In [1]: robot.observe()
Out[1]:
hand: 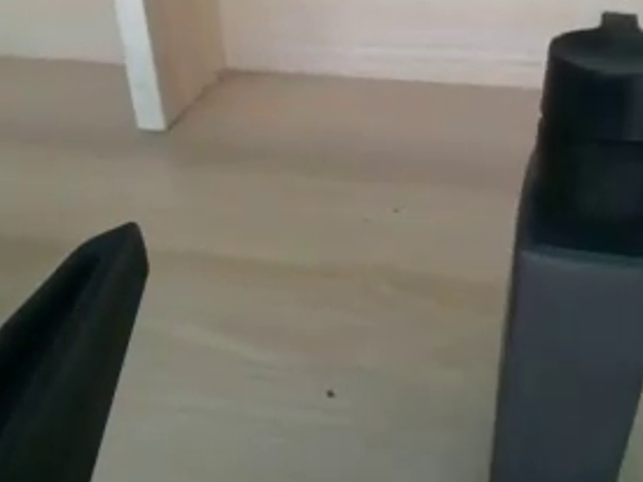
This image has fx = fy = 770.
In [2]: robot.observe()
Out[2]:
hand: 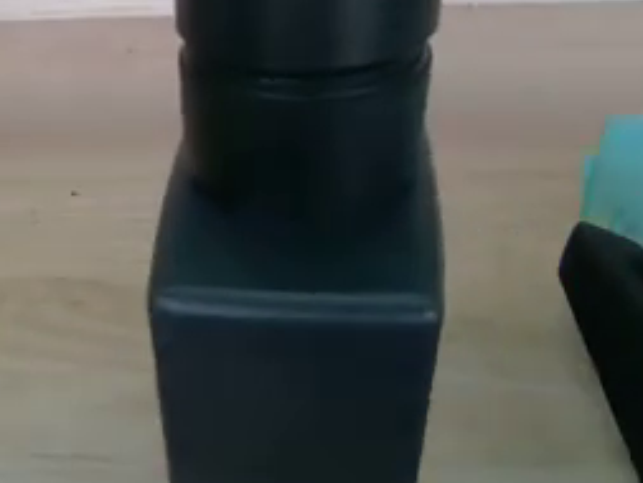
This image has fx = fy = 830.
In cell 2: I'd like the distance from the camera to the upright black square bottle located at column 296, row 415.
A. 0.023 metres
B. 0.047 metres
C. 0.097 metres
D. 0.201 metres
C.

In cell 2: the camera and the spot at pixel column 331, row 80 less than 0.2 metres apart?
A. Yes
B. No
A.

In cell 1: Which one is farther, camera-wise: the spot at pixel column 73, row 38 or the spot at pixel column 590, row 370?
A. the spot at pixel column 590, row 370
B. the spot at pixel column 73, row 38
B.

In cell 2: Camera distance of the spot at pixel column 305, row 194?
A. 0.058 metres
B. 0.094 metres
B.

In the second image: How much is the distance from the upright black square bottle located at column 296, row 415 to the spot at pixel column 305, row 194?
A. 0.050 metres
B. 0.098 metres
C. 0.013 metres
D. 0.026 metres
D.

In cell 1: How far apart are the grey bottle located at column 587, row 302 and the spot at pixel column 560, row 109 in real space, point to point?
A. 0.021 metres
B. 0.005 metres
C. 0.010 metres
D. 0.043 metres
D.

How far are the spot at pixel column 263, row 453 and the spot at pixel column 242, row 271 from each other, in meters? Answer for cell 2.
0.025 metres

